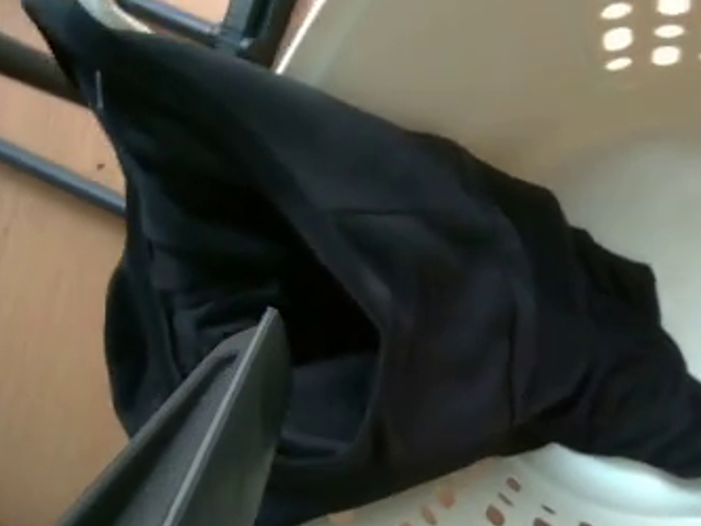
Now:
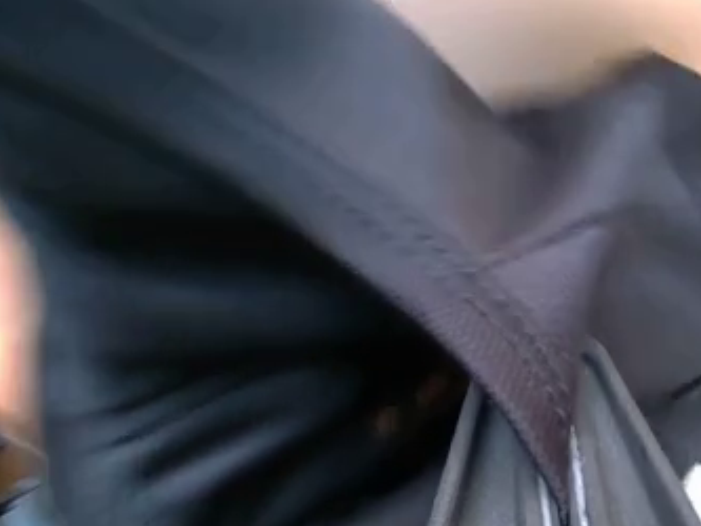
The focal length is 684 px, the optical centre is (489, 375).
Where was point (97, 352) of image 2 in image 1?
[175, 272]
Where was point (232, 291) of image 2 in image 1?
[238, 243]
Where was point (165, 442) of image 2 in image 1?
[207, 318]
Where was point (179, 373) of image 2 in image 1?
[213, 284]
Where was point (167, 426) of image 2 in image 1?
[208, 310]
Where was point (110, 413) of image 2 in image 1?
[180, 303]
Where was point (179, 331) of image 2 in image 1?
[214, 262]
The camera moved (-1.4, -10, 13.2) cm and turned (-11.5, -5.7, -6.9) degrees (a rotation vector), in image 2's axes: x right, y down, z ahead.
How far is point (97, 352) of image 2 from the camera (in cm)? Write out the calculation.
Match in image 1: (175, 272)
Lens distortion: small
Corrected for the turn = (175, 272) rotated by (11.5, 5.7, 6.9) degrees = (262, 98)
Disparity in y = 98 − 352 = -254 px
Pixels from centre = 98 − 375 = -277 px
Depth = (focal length × move down − pixels from centre × move ahead) ÷ disparity = (684 × (-10) − (-277) × 13.2) ÷ (-254) = (-6840 − (-3656.4)) ÷ (-254) = -3183.6 ÷ (-254) = 12.5 cm
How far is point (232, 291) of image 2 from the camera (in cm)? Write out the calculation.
Match in image 1: (238, 243)
Lens distortion: small
Corrected for the turn = (238, 243) rotated by (11.5, 5.7, 6.9) degrees = (326, 73)
Disparity in y = 73 − 291 = -218 px
Pixels from centre = 73 − 375 = -302 px
Depth = (focal length × move down − pixels from centre × move ahead) ÷ disparity = (684 × (-10) − (-302) × 13.2) ÷ (-218) = (-6840 − (-3986.4)) ÷ (-218) = -2853.6 ÷ (-218) = 13.1 cm
